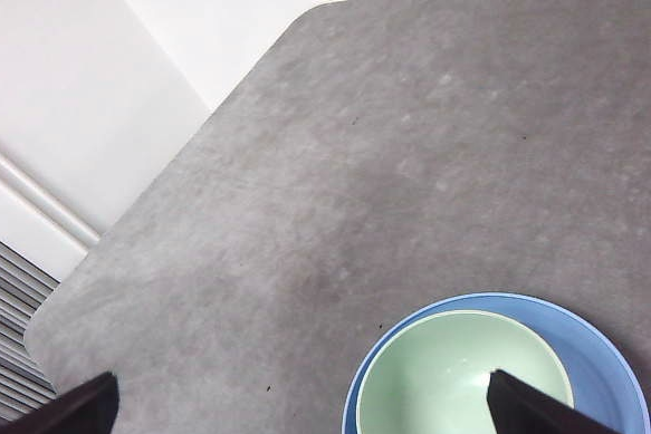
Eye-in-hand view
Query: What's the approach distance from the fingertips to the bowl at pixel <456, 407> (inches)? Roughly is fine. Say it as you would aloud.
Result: eight inches
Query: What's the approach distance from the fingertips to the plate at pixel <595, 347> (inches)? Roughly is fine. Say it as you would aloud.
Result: seven inches
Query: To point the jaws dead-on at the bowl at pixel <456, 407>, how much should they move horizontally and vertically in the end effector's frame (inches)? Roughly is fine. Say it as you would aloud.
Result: right four inches / down six inches
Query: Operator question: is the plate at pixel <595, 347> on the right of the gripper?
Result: yes
